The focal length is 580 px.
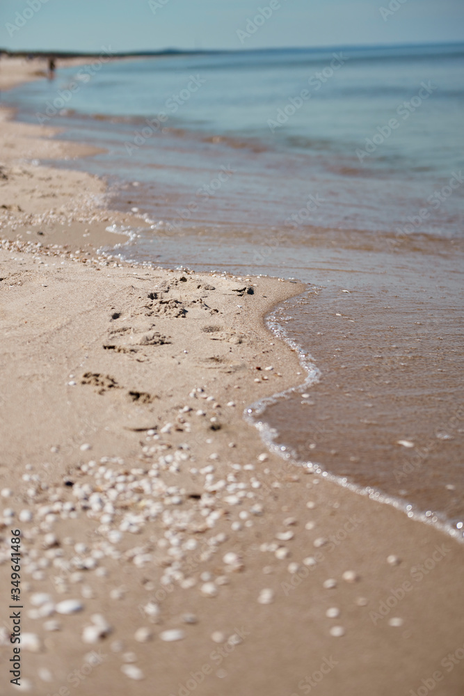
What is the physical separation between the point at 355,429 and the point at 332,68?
85.3 meters

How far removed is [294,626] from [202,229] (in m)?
8.00

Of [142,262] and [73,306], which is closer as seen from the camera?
[73,306]

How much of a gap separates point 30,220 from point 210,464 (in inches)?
291

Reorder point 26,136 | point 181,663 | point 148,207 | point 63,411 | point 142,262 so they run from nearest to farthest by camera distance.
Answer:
1. point 181,663
2. point 63,411
3. point 142,262
4. point 148,207
5. point 26,136

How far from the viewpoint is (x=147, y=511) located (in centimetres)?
371

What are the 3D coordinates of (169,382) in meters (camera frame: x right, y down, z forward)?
(-0.55, 0.31, 5.11)

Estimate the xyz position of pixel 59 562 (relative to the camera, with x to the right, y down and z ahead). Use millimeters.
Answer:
(-984, 1221, 3291)

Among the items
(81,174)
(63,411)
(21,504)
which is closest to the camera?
(21,504)

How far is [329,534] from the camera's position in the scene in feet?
11.8

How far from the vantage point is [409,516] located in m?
3.79

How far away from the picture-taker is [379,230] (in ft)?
34.1

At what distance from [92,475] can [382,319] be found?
405 cm

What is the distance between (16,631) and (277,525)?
1606 millimetres

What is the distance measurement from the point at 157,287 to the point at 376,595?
14.9 feet

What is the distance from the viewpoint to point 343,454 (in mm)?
4383

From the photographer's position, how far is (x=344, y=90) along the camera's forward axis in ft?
135

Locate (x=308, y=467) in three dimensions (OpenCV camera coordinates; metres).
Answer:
(0.56, 0.88, 4.26)

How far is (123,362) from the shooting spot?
5348 millimetres

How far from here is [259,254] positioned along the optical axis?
8.97 m

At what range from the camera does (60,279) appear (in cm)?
709

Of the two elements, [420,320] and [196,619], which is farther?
[420,320]

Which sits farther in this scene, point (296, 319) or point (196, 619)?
point (296, 319)
